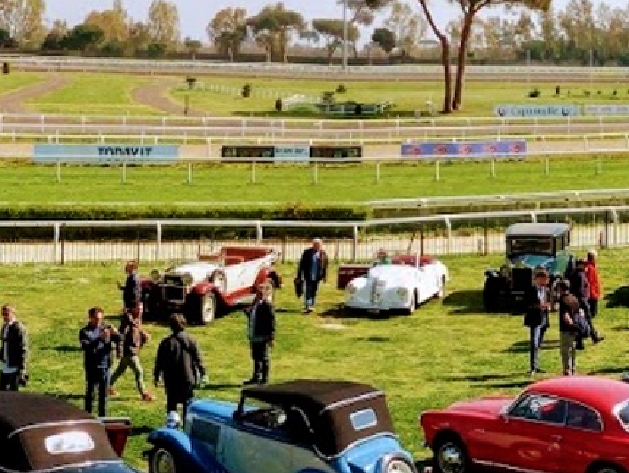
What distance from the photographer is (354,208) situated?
3711 centimetres

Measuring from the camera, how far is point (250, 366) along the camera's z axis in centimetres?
2234

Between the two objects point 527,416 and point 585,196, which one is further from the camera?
point 585,196

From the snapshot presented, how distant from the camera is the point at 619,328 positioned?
2507cm

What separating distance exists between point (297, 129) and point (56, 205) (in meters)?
27.7

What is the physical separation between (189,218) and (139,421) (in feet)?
60.5

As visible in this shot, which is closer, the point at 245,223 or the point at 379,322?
the point at 379,322

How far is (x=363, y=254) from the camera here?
32641mm

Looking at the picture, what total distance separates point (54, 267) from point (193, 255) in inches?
128

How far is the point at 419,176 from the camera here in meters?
50.0

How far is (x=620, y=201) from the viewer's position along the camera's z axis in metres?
38.7

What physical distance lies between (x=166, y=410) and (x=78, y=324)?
23.4ft

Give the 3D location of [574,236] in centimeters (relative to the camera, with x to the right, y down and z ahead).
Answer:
(624, 0, 3406)

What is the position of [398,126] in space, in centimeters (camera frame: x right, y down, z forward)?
(394, -514, 6662)

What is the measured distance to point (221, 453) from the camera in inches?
578

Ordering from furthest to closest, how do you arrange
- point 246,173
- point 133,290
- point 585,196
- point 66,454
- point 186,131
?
1. point 186,131
2. point 246,173
3. point 585,196
4. point 133,290
5. point 66,454

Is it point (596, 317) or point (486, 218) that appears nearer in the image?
point (596, 317)

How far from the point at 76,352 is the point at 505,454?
390 inches

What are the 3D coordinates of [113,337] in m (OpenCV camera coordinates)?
(-2.59, 1.30, 18.46)

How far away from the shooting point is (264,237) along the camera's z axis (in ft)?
112

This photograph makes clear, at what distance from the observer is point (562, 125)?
6861 centimetres

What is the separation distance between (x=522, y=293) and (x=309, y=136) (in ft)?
122

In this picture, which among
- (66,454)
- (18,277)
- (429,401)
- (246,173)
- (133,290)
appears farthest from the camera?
(246,173)
